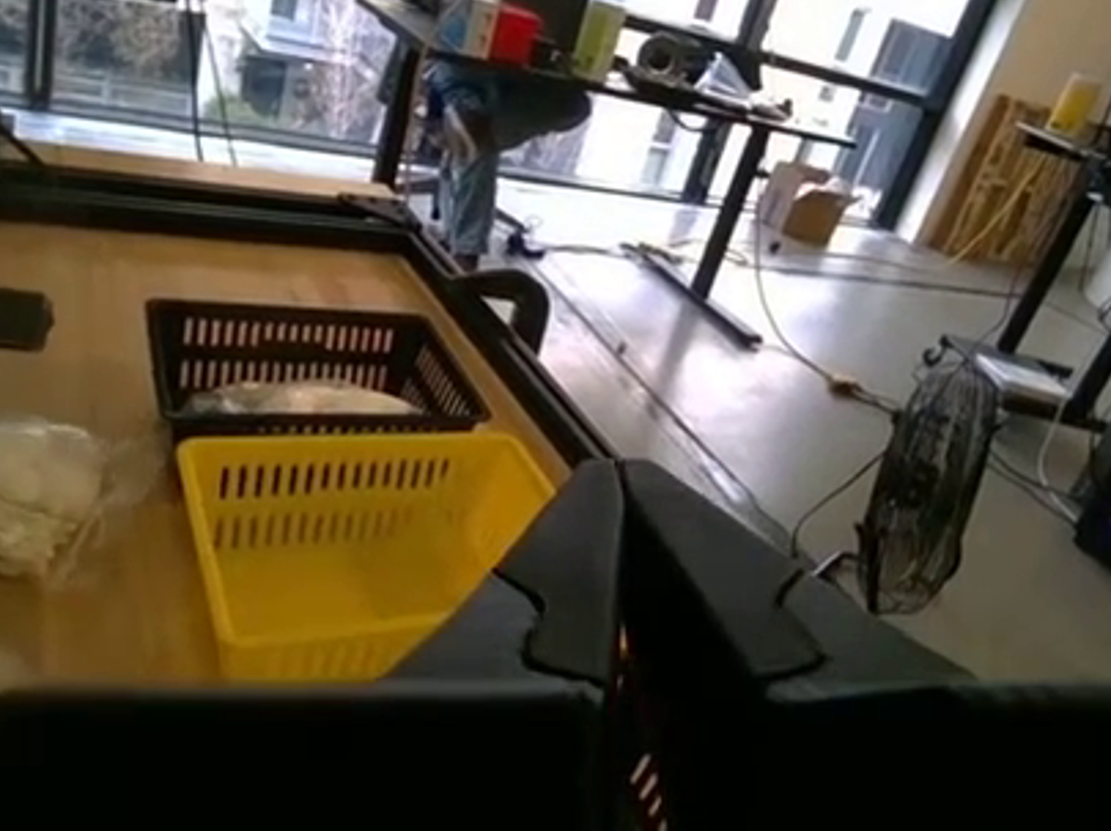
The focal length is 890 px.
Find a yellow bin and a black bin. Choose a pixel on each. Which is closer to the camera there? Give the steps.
Yellow bin: at (352, 527), depth ≈ 39.9 cm
Black bin: at (218, 341), depth ≈ 47.5 cm
Compare the depths: 39.9 < 47.5
Closer: yellow bin
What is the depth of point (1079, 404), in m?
3.104
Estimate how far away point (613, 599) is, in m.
0.070
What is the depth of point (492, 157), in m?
2.769
